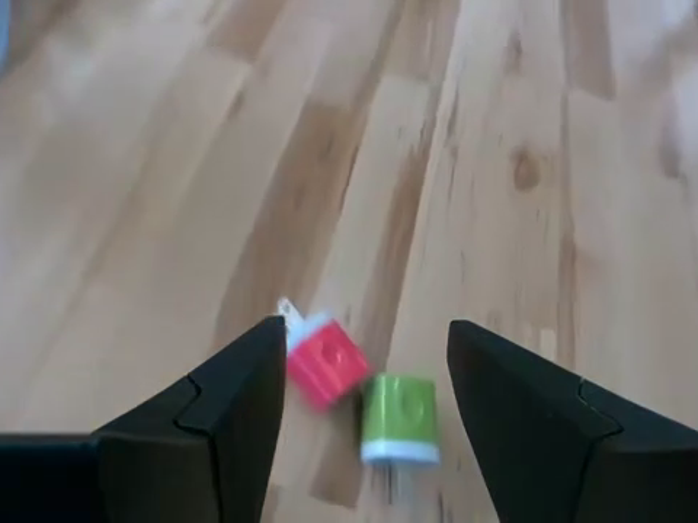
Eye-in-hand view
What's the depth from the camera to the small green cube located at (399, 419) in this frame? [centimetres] 19.9 centimetres
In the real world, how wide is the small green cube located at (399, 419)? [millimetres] 32 millimetres
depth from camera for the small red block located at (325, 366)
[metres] 0.207 metres
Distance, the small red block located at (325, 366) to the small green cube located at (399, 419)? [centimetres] 3.8 centimetres
